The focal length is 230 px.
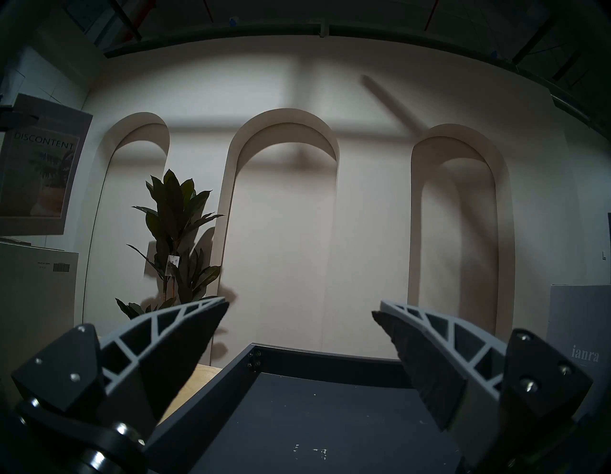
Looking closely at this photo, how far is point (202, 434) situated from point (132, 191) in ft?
7.180

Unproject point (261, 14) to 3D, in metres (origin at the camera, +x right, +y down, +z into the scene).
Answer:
(-0.620, -3.389, 2.950)

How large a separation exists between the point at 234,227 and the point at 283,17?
349.2 centimetres

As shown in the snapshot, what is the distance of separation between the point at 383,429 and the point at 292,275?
138.8cm

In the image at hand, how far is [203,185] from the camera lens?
5.242ft

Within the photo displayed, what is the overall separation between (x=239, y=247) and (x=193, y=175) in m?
0.615

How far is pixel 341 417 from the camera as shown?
1.047ft

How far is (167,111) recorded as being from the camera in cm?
171.9

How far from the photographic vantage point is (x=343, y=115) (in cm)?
161.8

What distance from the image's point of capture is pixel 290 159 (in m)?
1.794

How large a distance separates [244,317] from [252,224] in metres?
0.677

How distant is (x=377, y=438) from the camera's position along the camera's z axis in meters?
0.269

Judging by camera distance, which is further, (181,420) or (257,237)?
(257,237)

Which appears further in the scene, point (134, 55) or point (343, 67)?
point (134, 55)

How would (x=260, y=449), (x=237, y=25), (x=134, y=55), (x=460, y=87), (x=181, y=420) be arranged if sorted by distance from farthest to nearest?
(x=134, y=55) → (x=237, y=25) → (x=460, y=87) → (x=260, y=449) → (x=181, y=420)

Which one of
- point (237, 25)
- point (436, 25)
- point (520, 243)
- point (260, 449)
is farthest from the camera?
point (436, 25)

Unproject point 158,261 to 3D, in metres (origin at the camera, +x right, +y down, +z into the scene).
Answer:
(-0.942, 0.153, 1.452)

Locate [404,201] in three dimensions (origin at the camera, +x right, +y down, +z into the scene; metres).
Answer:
(0.674, -0.244, 1.498)

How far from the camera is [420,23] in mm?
2813

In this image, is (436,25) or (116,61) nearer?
(116,61)

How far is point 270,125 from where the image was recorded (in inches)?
72.40

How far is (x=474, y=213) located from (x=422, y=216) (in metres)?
0.431

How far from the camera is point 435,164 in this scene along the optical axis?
171.8 cm
